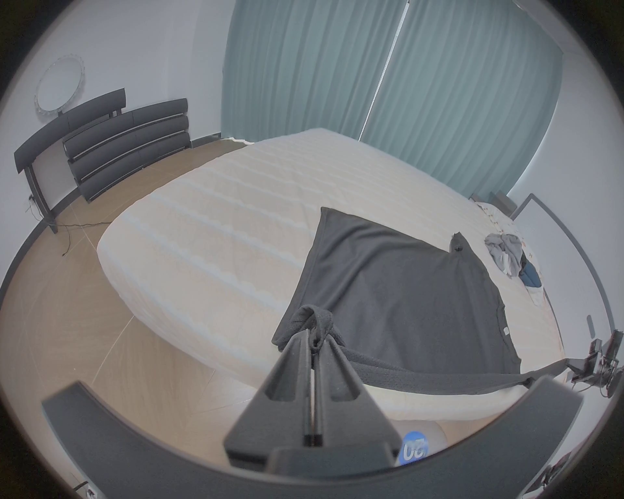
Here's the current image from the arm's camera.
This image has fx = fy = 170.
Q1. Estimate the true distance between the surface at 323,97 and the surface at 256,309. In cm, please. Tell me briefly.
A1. Best guess: 185.9 cm.

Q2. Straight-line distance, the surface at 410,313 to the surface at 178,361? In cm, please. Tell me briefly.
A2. About 69.5 cm, straight-line.

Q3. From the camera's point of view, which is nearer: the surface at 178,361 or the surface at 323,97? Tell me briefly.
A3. The surface at 178,361.

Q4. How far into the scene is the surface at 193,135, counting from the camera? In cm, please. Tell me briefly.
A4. Looks like 148.6 cm.

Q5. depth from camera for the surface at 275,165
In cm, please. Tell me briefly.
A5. Somewhere near 48.4 cm.

